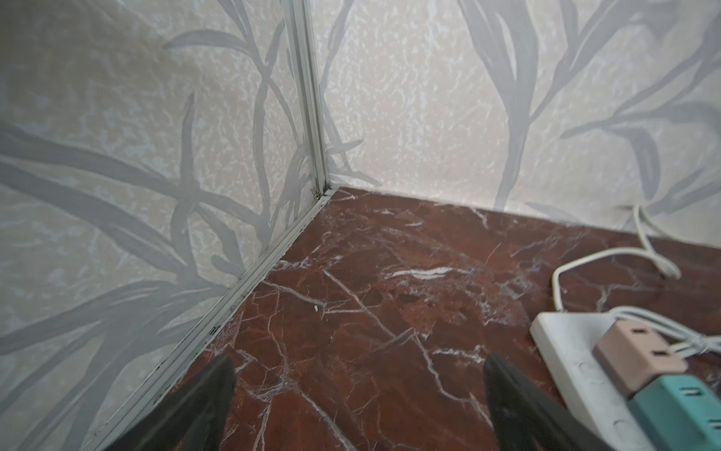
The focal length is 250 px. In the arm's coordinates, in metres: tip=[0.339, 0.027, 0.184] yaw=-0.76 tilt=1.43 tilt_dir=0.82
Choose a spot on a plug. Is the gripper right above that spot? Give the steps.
Plug: pixel (634, 354)
Going straight down, the gripper lands: below the image
Gap right in the image ≈ 0.214 m
Gap up in the image ≈ 0.059 m
Image right, in the arm's axes = (cos(yaw), sin(yaw)) = (cos(-0.76), sin(-0.76)) = (0.725, -0.689)
Image up, in the arm's axes = (-sin(yaw), cos(yaw)) = (0.689, 0.725)
Move = gap right · image right + gap up · image up = 0.214 · (0.725, -0.689) + 0.059 · (0.689, 0.725) = (0.196, -0.105) m
Goal = tip + move = (0.339, 0.027) + (0.196, -0.105) = (0.535, -0.078) m
Distance to move = √(0.196² + (-0.105)²) = 0.222 m
Lined up (within 0.02 m)? 0.222 ≥ 0.02, so no
